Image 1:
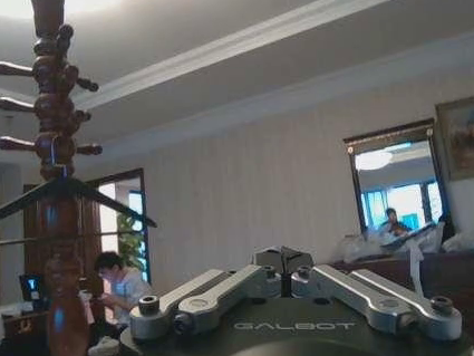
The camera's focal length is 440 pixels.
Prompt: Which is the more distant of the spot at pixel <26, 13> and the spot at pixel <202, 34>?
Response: Looks like the spot at pixel <202, 34>.

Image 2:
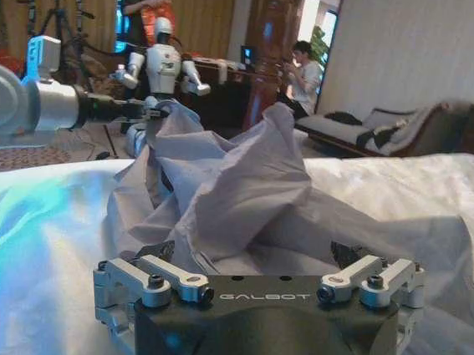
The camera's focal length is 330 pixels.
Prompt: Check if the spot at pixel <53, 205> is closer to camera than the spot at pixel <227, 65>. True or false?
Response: true

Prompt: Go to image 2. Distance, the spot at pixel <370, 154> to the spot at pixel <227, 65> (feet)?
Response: ~5.7ft

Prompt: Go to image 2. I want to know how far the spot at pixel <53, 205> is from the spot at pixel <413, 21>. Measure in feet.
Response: 13.8ft or so.

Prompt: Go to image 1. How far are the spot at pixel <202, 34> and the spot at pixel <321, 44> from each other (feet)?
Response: Around 2.9ft, point to point.

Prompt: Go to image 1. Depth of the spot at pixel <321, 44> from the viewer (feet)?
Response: Maybe 10.6ft.

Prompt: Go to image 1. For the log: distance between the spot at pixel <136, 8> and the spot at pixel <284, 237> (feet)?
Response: My estimate is 7.6ft.

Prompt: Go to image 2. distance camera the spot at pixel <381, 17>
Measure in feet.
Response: I'd say 12.7ft.

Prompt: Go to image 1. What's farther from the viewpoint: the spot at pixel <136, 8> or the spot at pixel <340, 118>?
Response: The spot at pixel <340, 118> is the more distant one.

